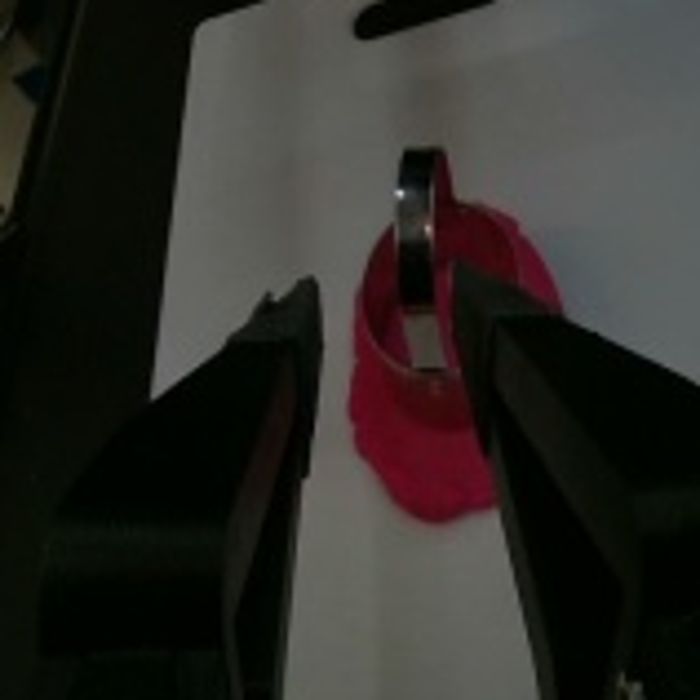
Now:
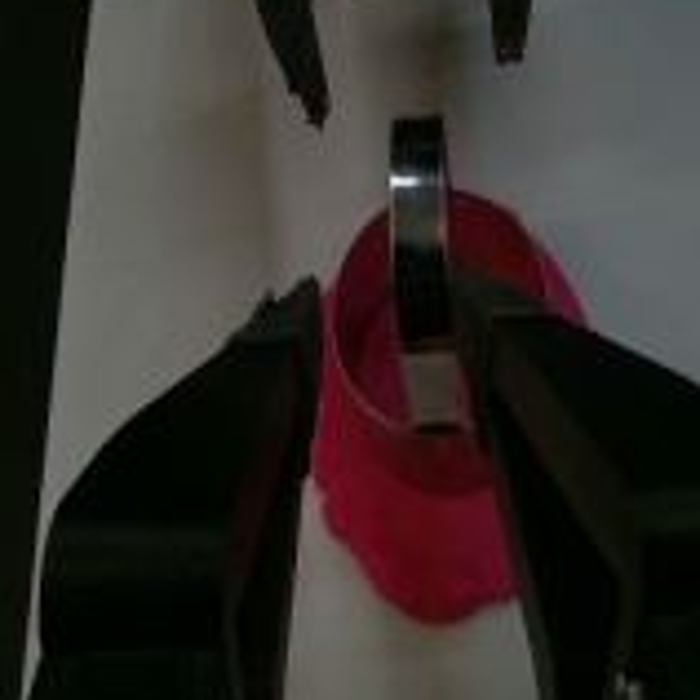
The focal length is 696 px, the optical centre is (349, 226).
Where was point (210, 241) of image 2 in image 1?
[279, 231]
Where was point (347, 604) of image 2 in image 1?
[368, 506]
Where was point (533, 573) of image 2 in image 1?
on the gripper
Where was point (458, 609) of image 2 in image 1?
[449, 514]
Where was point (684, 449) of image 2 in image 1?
on the gripper
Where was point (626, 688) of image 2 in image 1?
on the gripper
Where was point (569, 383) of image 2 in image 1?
on the gripper
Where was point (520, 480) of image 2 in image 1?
on the gripper
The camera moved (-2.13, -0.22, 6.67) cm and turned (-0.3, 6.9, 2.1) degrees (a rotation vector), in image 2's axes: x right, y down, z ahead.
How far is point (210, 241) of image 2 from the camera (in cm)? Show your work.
In image 1: (279, 231)
Lens distortion: small
With the camera's turn undone = (279, 231) rotated by (0.3, -6.9, -2.1) degrees = (193, 232)
Shift in x = 193 - 210 = -17 px
Pixels from centre = 193 - 349 = -156 px
Depth = (focal length * move right - pixels from centre * move ahead) / shift = (696 * (-2.13) - (-156) * 6.67) / (-17) = (-1482.48 - (-1040.52)) / (-17) = -441.96 / (-17) = 26.0 cm
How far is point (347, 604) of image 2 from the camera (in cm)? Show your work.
In image 1: (368, 506)
Lens distortion: small, but non-square pixels can throw off triangulation
Depth by eye: about 19.8 cm
